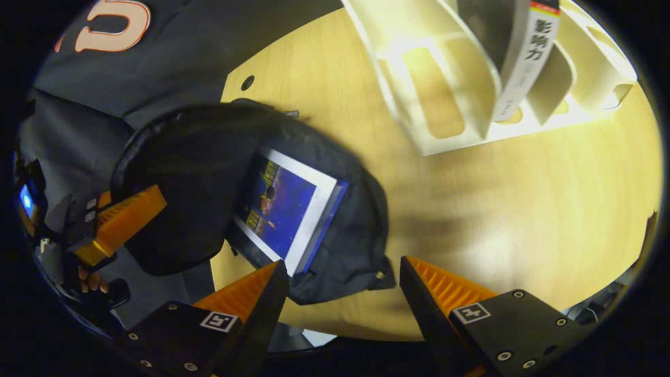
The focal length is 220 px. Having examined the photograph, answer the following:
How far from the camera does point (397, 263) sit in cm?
25.1

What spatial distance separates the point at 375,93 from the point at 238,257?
1.501 ft

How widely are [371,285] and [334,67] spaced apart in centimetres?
41.4

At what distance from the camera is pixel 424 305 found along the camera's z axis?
0.301ft

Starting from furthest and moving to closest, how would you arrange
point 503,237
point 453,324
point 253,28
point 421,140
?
point 253,28
point 421,140
point 503,237
point 453,324

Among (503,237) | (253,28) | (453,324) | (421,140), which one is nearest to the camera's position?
(453,324)

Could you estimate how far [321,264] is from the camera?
1.006ft

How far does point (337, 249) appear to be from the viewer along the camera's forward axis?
0.947 feet

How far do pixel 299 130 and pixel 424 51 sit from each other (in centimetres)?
24.4

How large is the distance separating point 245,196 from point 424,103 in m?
0.33

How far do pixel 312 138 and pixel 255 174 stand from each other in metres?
0.12

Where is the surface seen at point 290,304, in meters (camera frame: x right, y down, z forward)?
(-0.080, 0.242, 0.344)

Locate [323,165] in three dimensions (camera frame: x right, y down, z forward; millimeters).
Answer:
(-16, -37, 308)

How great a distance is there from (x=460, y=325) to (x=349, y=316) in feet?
0.88

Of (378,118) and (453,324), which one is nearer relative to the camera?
(453,324)

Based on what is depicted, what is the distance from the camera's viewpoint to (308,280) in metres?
0.31

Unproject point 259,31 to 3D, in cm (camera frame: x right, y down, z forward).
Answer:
(-20.4, -47.6, 42.2)

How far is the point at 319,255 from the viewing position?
0.31m

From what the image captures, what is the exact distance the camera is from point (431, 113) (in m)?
0.25

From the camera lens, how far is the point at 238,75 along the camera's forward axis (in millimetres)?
561

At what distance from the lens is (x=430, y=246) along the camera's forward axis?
23.3 centimetres

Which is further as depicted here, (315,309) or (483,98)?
(315,309)
